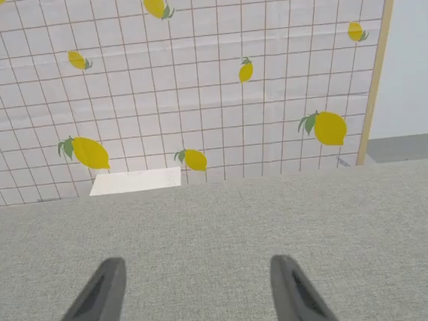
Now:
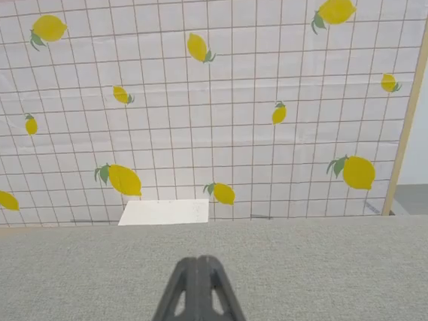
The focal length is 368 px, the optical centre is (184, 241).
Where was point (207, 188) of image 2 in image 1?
[177, 155]
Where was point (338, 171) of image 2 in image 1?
[309, 128]
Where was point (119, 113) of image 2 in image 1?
[77, 80]
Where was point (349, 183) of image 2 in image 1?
[321, 139]
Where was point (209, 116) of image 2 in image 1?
[173, 78]
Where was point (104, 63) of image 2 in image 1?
[55, 26]
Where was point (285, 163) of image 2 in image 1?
[255, 123]
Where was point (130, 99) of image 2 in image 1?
[87, 64]
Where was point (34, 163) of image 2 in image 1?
out of view
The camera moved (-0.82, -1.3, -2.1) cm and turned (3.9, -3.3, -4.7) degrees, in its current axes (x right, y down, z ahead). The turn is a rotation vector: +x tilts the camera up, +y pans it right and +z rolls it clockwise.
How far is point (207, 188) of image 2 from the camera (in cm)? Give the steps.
Match in image 1: (177, 155)
Lens distortion: small
Corrected for the turn = (177, 155) rotated by (-3.9, 3.3, 4.7) degrees = (204, 182)
Shift in y = 182 - 188 = -6 px, too small to triangulate
Depth ~ 95.4 cm
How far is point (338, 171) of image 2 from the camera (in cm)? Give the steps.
Match in image 1: (309, 128)
Lens distortion: small
Corrected for the turn = (309, 128) rotated by (-3.9, 3.3, 4.7) degrees = (339, 164)
Shift in y = 164 - 171 = -7 px, too small to triangulate
Depth ~ 90.8 cm
